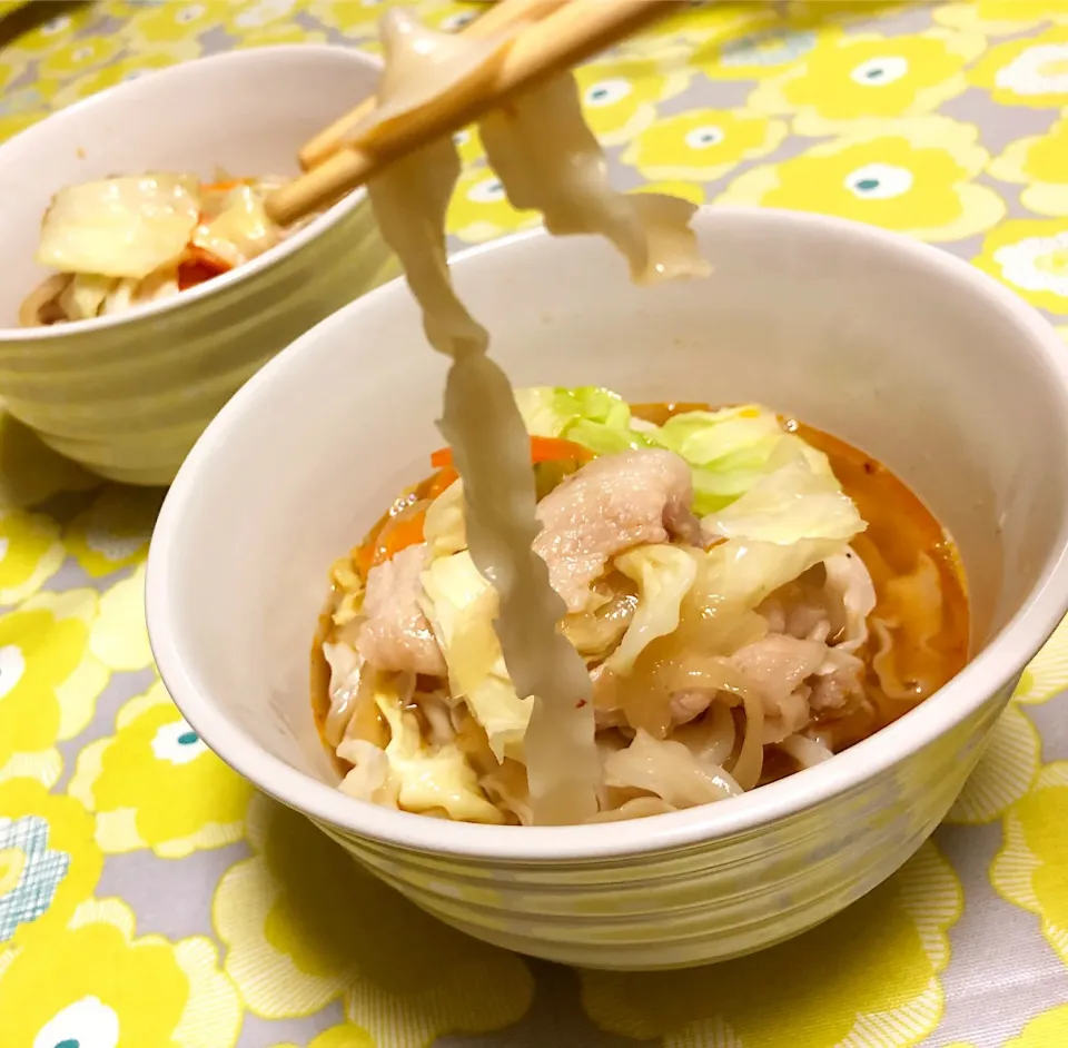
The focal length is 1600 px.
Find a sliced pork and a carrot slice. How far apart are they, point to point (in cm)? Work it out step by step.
Sliced pork: at (612, 517), depth ≈ 28.5 cm
Carrot slice: at (536, 452), depth ≈ 31.3 cm
Offset across the image ≈ 1.9 cm
Depth offset = 31.3 − 28.5 = 2.8 cm
Total distance = √(offset across the image² + depth offset²) = √(1.9² + 2.8²) = 3.4 cm
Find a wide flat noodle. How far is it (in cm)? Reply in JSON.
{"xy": [491, 480], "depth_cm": 23.4}
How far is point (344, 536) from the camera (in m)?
0.331
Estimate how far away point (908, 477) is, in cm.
31.8
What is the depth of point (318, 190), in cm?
20.4
